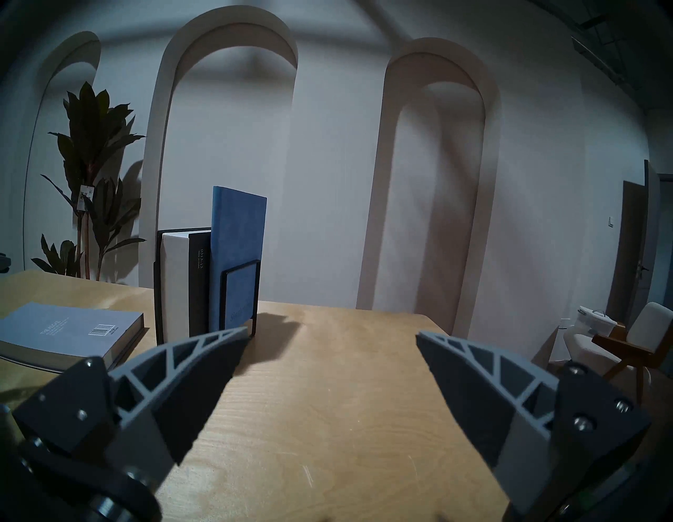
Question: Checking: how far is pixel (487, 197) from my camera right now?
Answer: 1557 mm

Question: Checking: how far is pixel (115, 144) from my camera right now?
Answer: 1075 mm

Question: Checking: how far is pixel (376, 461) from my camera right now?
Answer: 228 mm

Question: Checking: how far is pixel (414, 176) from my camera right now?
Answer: 1635 mm

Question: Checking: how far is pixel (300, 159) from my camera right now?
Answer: 1375 mm

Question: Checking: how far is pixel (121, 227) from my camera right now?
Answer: 1304 mm

